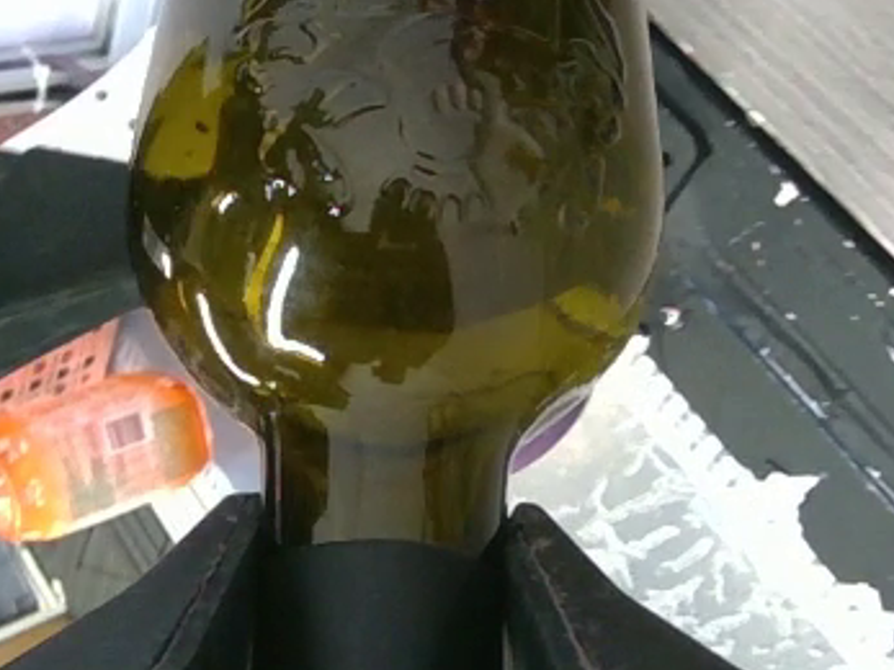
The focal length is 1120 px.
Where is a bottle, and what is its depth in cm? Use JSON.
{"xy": [400, 161], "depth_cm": 12.3}
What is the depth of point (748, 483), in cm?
45.5
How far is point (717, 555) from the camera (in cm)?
47.7
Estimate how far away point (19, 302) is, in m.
0.190
